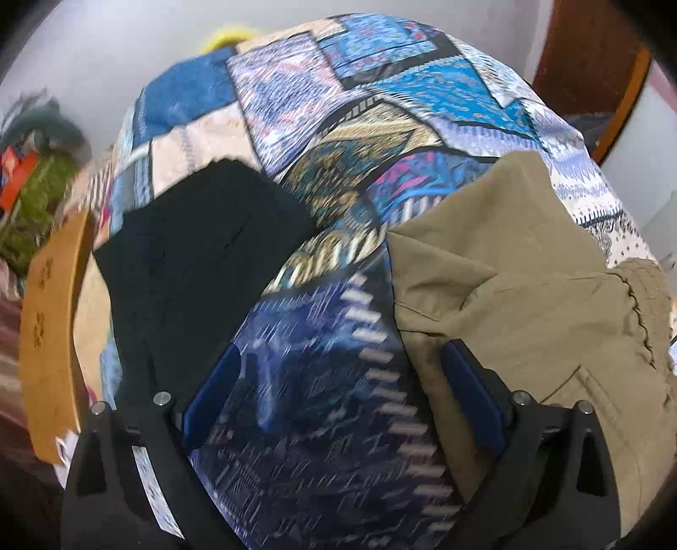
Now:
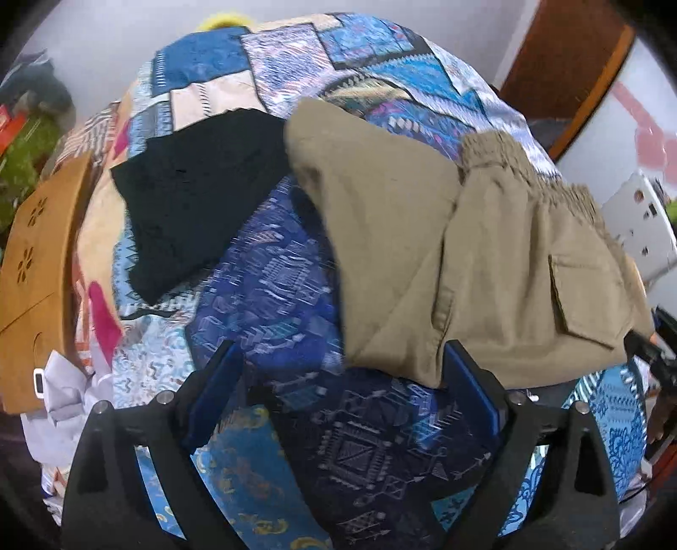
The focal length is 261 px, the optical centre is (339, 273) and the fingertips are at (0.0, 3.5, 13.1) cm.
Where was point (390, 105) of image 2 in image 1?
[406, 168]
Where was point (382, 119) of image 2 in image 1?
[393, 202]
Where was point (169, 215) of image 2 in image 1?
[149, 321]
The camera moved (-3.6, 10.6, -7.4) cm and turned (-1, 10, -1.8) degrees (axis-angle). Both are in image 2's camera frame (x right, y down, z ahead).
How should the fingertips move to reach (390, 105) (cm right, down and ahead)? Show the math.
In image 1: (406, 168)
Lens distortion: too large to triangulate
Estimated depth: about 22.5 cm
Right of the camera: about 5.2 cm
Down from the camera: about -17.3 cm
Offset = (right, down, depth) - fingertips = (5.2, -17.3, 22.5) - (0.0, 3.5, 13.1) = (5.2, -20.8, 9.4) cm
If I closed now, would that point be between the fingertips? no
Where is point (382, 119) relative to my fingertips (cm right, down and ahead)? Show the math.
In image 1: (393, 202)
Lens distortion: too large to triangulate
Estimated depth: about 21.9 cm
Right of the camera: about 4.1 cm
Down from the camera: about -15.0 cm
Offset = (right, down, depth) - fingertips = (4.1, -15.0, 21.9) - (0.0, 3.5, 13.1) = (4.1, -18.5, 8.8) cm
If I closed now, would that point be between the fingertips? no
